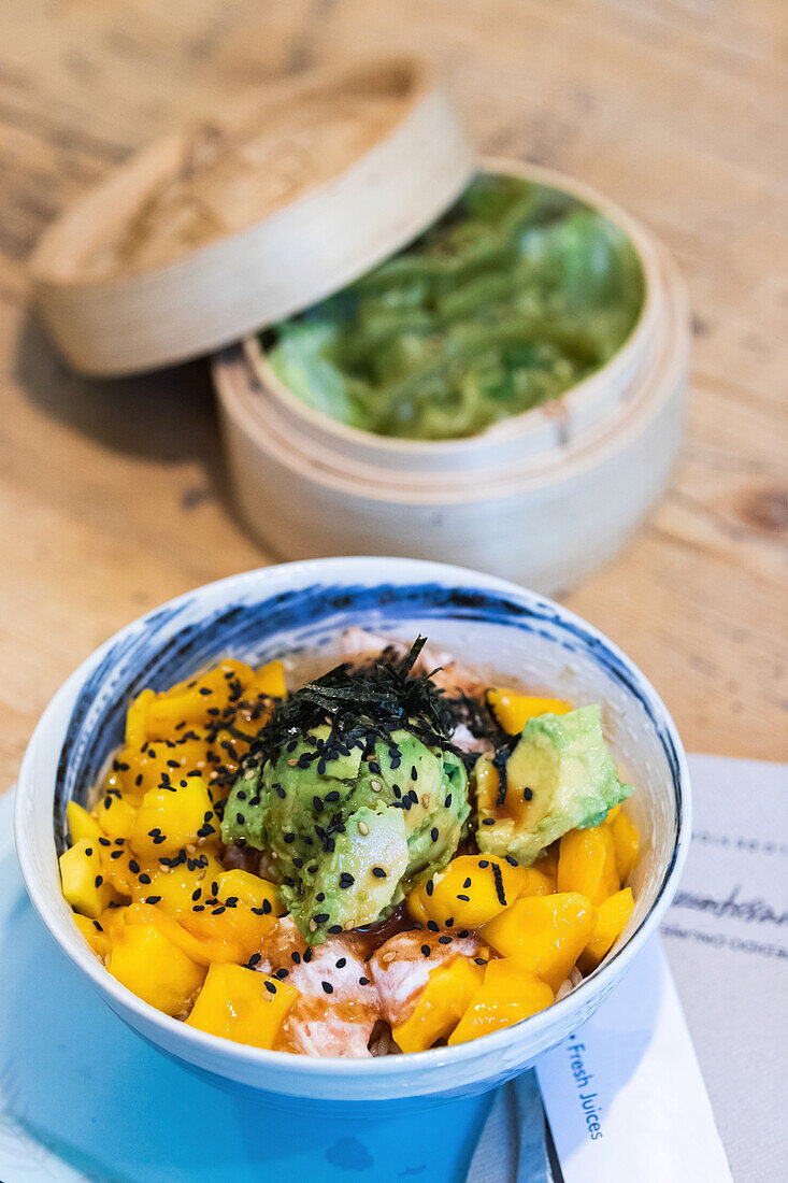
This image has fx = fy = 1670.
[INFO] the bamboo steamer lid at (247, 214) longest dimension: 15 cm
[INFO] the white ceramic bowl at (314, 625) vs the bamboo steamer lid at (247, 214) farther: The bamboo steamer lid
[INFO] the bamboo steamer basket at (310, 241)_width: 14 cm
